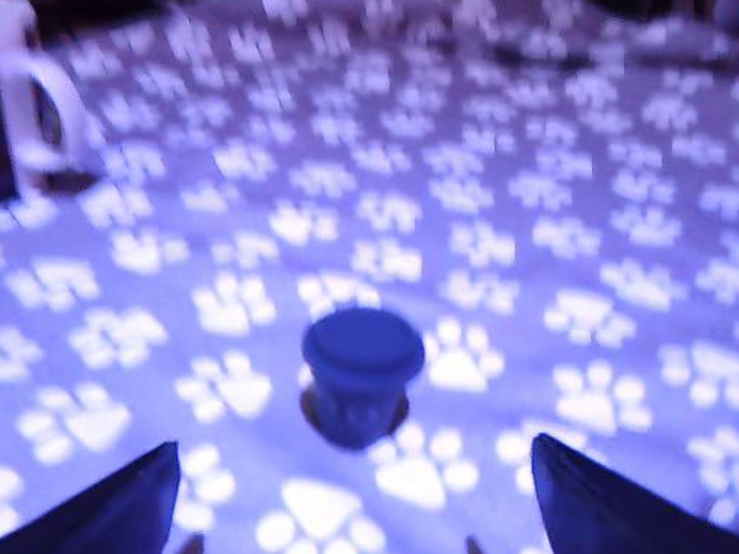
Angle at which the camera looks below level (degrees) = 36
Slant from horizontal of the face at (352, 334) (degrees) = 9
